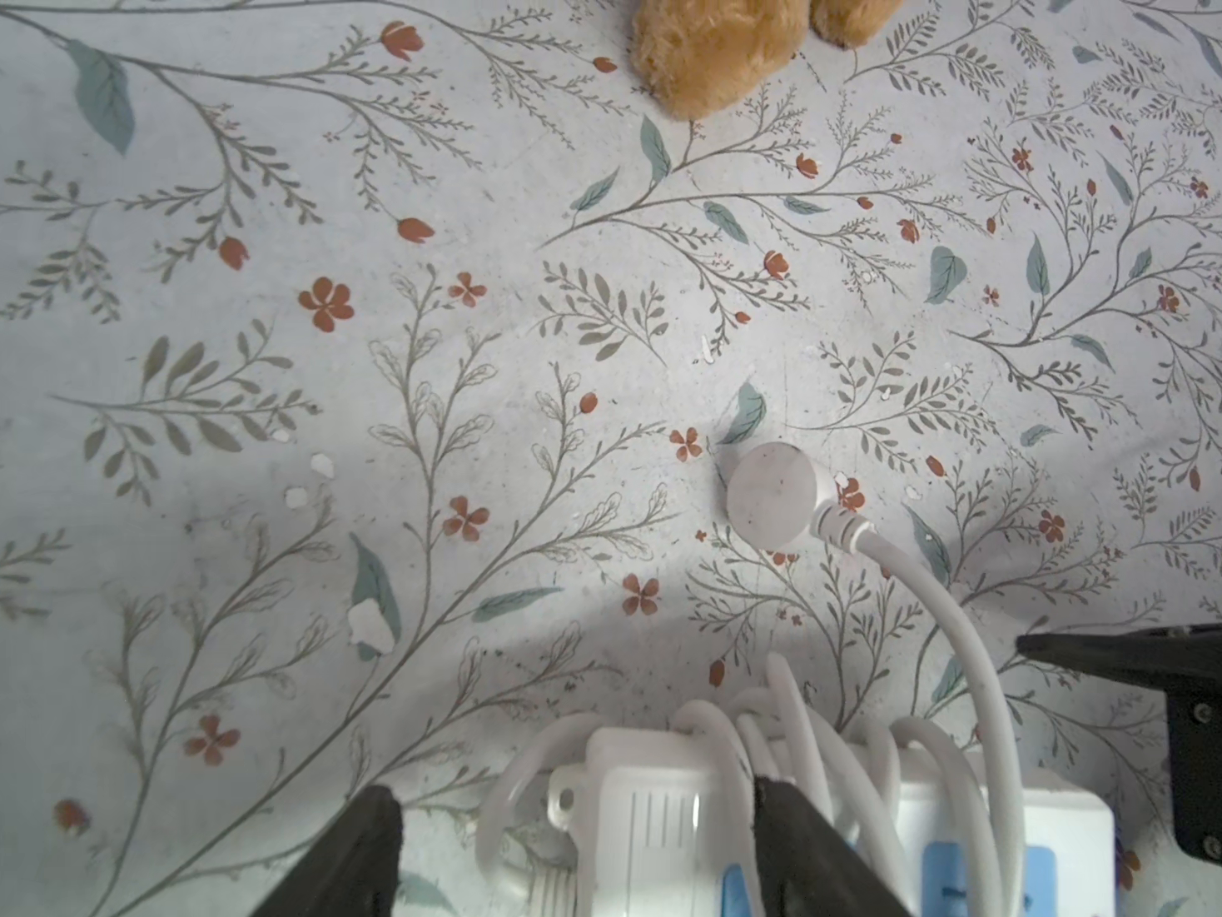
the plug width across: 44 millimeters
the table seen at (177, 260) distance to camera: 168 millimeters
depth order the power strip vs the plug - farther: the plug
straight-line distance the plug seen at (771, 501) to the table: 198 millimeters
